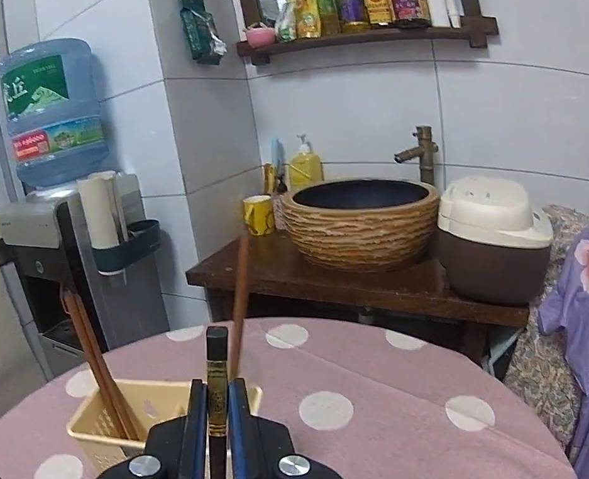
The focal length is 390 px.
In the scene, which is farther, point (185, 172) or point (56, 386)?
point (185, 172)

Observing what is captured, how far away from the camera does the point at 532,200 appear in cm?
98.3

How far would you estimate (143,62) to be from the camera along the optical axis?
0.86 meters

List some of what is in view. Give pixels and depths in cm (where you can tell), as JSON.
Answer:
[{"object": "dotted pink tablecloth", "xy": [375, 390], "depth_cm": 48.2}, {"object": "dark chopstick", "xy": [216, 452]}]

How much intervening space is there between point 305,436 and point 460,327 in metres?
0.48

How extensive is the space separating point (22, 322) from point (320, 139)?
1.10m

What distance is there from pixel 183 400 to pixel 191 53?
931mm

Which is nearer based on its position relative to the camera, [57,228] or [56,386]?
[56,386]

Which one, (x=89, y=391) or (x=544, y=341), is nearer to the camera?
(x=89, y=391)

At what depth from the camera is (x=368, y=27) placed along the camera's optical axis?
937 millimetres

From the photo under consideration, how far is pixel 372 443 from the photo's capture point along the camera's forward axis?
1.289 ft

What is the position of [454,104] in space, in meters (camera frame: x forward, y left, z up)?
(0.992, -0.467, 0.388)

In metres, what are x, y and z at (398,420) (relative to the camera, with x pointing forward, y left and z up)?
(0.423, -0.136, -0.211)

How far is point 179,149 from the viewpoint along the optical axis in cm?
92.5

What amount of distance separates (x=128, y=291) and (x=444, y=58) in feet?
3.62

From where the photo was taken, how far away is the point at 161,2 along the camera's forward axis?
0.82m

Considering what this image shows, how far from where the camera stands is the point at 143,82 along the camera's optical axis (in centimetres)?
88.0

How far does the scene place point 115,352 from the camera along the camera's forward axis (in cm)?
60.4
